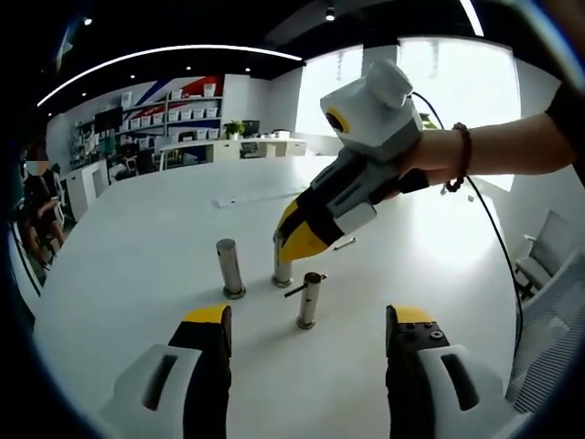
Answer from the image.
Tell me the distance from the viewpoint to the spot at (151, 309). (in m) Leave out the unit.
0.146
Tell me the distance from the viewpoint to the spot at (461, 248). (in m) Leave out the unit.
0.325
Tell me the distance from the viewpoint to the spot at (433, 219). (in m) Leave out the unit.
0.459
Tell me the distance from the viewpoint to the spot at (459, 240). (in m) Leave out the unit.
0.358
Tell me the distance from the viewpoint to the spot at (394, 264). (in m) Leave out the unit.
0.268
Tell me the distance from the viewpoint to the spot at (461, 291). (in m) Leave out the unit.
0.209
